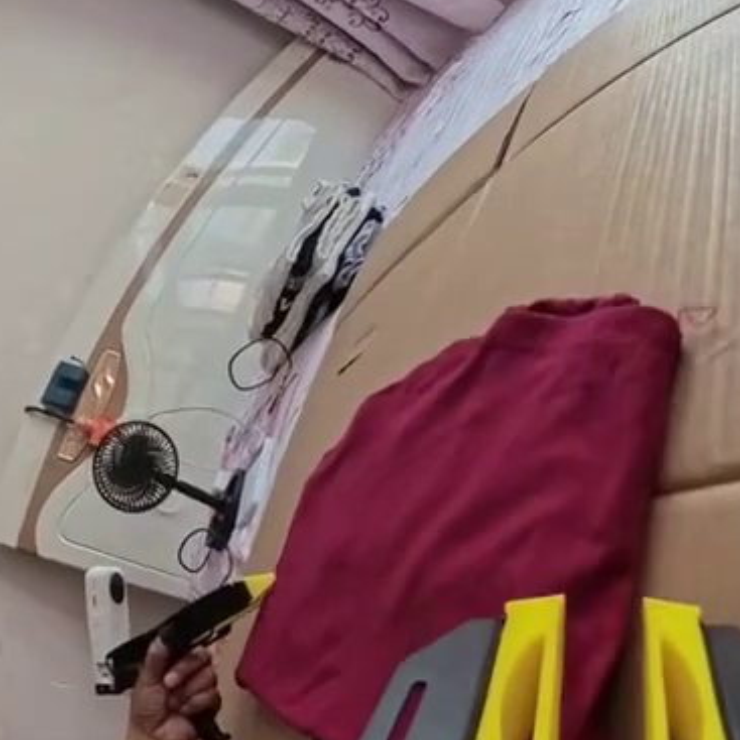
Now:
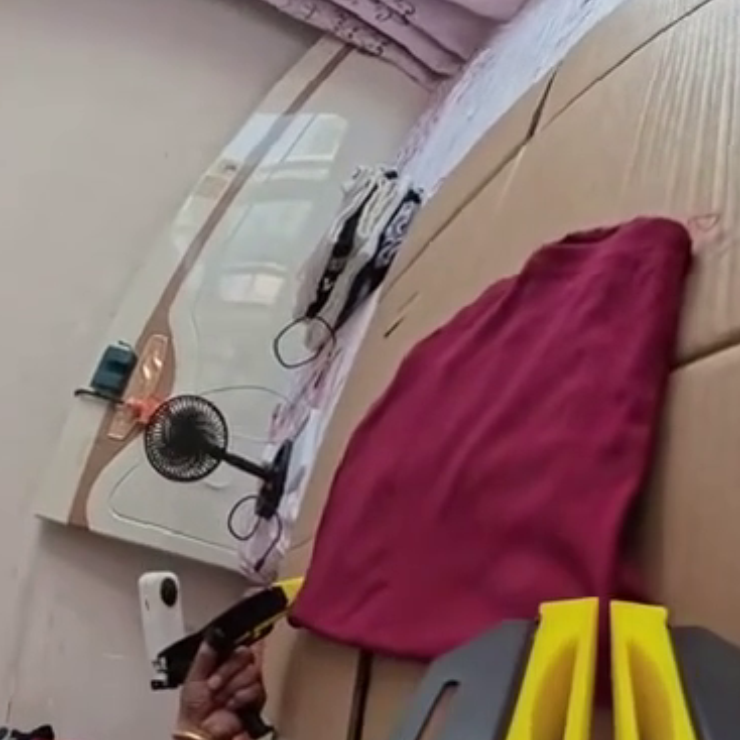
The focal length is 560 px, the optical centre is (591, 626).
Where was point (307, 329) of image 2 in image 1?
[263, 351]
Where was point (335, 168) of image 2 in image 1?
[299, 177]
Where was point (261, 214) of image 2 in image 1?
[222, 220]
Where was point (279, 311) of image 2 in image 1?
[236, 326]
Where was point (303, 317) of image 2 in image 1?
[259, 338]
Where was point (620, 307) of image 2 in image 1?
[597, 414]
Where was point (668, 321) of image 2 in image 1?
[653, 439]
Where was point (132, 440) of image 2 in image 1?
[82, 462]
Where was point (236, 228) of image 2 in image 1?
[197, 235]
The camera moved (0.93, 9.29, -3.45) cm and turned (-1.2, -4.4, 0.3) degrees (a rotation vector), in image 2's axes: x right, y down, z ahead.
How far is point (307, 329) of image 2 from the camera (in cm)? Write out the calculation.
Same point in image 1: (263, 351)
Lens distortion: too large to triangulate
Estimated depth ≈ 186.7 cm
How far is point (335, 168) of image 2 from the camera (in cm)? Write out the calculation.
Same point in image 1: (299, 177)
Lens distortion: too large to triangulate
Estimated depth ≈ 223.2 cm
